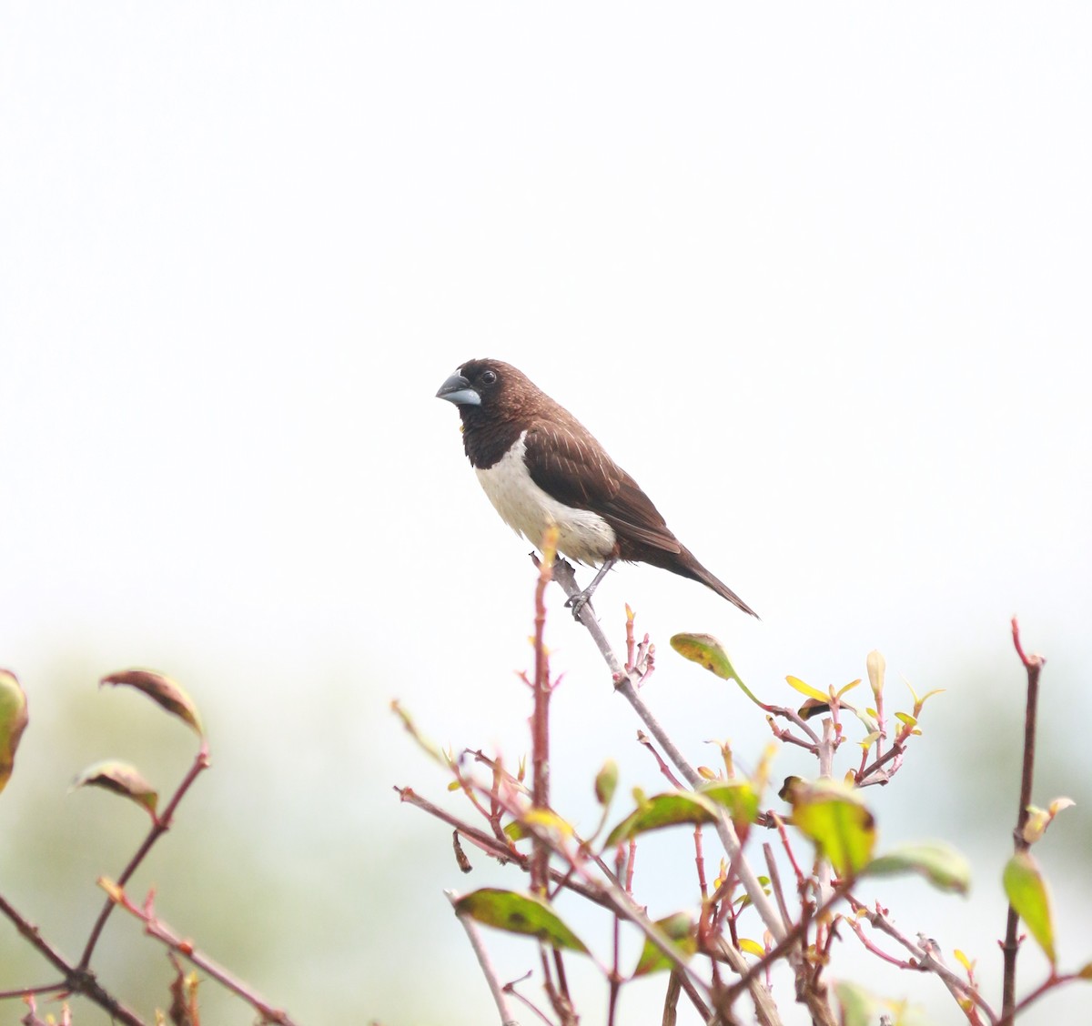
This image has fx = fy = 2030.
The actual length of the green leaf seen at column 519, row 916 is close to 3.7 cm.
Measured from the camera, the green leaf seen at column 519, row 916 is 55.0 cm away.
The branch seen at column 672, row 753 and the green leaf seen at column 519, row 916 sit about 10.8 cm from each other.
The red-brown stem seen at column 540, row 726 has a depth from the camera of 53.3 cm.
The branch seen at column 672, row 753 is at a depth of 64.2 cm.
